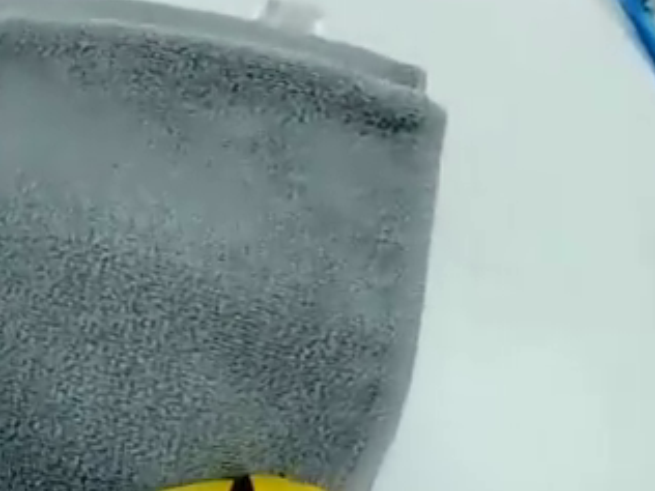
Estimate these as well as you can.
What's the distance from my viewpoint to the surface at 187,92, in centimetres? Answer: Around 13.1 cm.
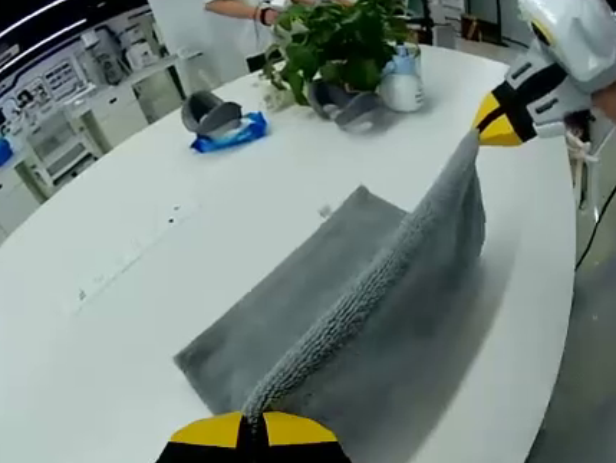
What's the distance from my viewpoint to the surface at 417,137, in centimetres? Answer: Around 58.3 cm.
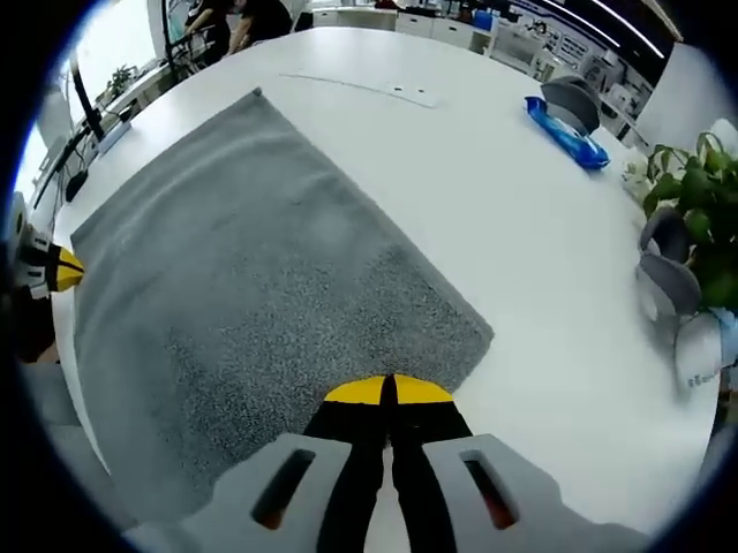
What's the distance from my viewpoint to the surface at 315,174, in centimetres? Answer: Around 17.2 cm.
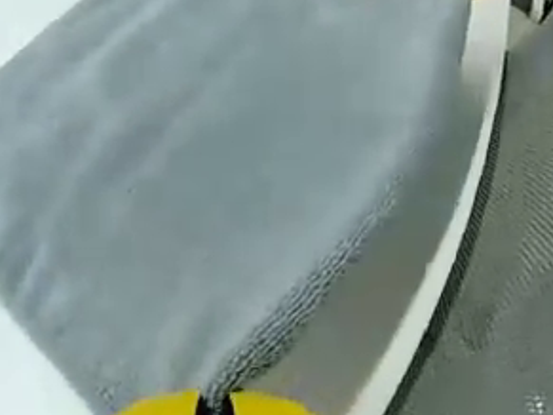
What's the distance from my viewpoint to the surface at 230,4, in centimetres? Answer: Around 30.9 cm.
